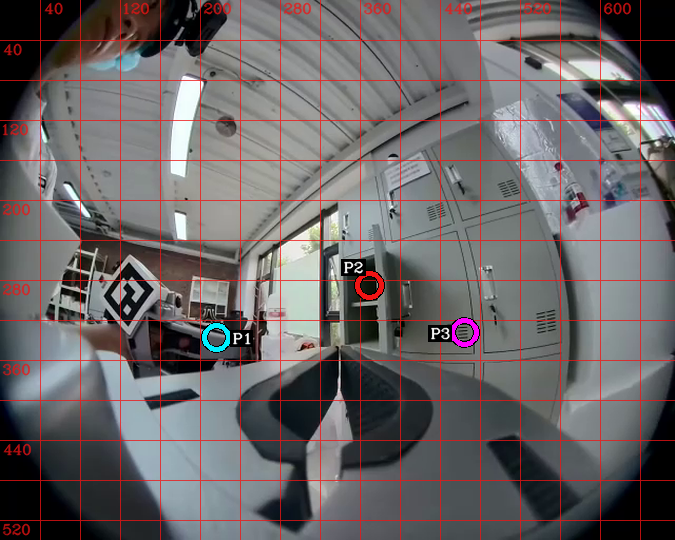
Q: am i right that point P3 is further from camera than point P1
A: Yes.
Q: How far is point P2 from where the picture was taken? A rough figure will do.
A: Approximately 40 inches.
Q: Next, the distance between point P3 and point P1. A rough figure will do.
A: Approximately 24 inches.
